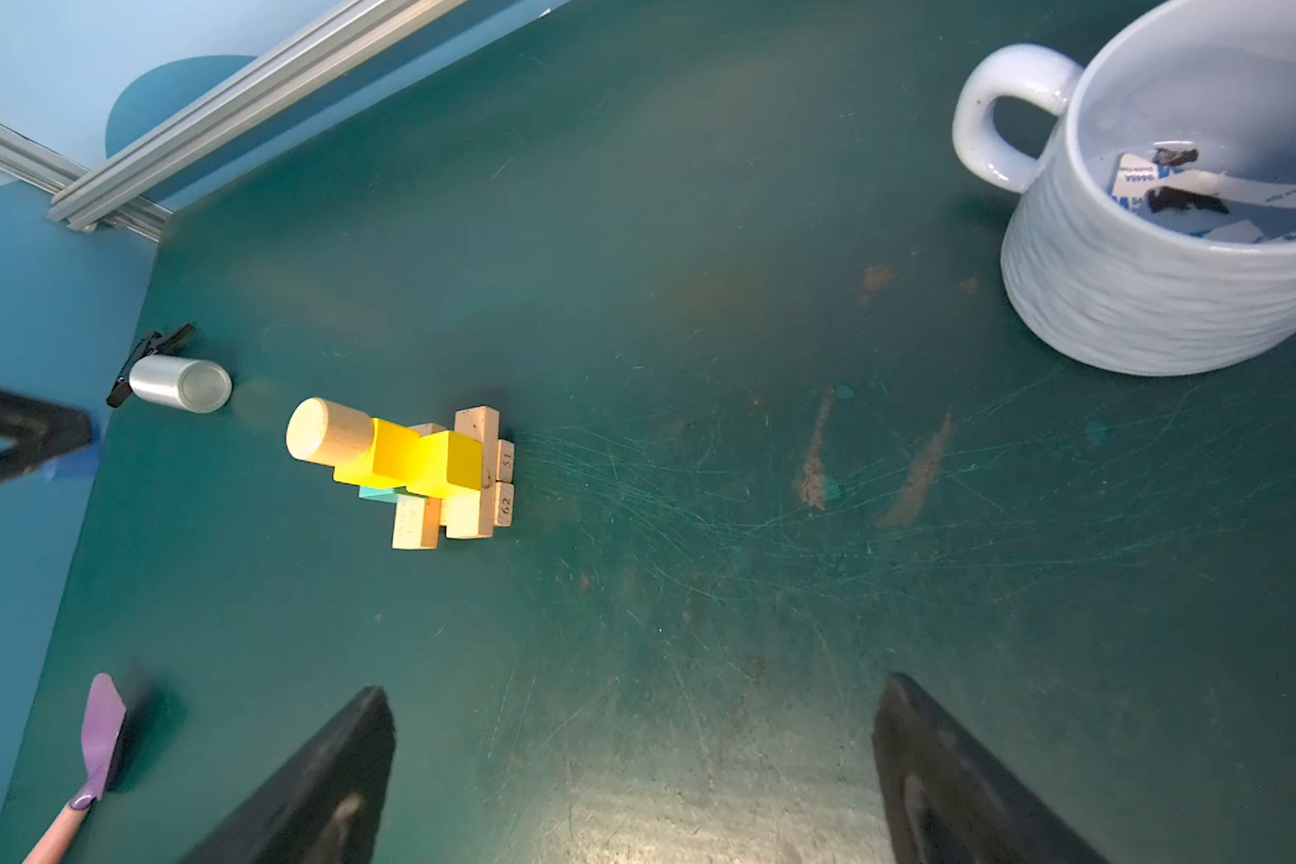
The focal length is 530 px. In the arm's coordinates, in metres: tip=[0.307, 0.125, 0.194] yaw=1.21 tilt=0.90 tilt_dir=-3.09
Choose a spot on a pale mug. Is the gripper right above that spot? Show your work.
Pale mug: at (1236, 71)
Spot straight below the gripper: (790, 641)
Error right in the picture: about 0.181 m
Error up in the picture: about 0.180 m
Picture right, in the arm's axes = (cos(yaw), sin(yaw)) = (cos(1.21), sin(1.21)) = (0.353, 0.936)
Picture up, in the arm's axes = (-sin(yaw), cos(yaw)) = (-0.936, 0.353)
Move = error right * picture right + error up * picture up = 0.181 * (0.353, 0.936) + 0.180 * (-0.936, 0.353) = (-0.105, 0.233) m
New position = tip + move = (0.307, 0.125) + (-0.105, 0.233) = (0.202, 0.358) m
Length of the move = sqrt((-0.105)^2 + 0.233^2) = 0.256 m
Lined up (within 0.02 m)? 0.256 >= 0.02, so no
